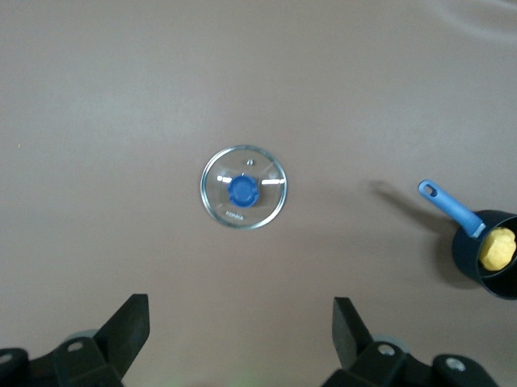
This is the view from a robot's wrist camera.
Q1. If the gripper moves 29 cm in the direction it points, is it still short of the blue knob, or not?
A1. Yes

Q2. Is the blue knob higher or lower than the gripper's aim point in the wrist camera, and by what distance?
A2. 4.0 cm up

